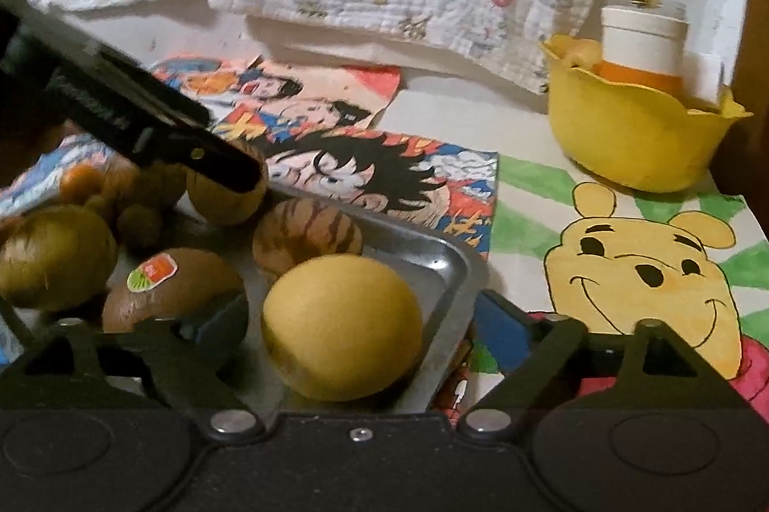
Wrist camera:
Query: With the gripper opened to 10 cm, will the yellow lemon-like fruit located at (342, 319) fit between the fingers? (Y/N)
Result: Y
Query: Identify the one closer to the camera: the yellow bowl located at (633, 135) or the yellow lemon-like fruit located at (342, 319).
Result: the yellow lemon-like fruit
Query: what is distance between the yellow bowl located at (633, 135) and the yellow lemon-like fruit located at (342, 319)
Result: ~27.6 cm
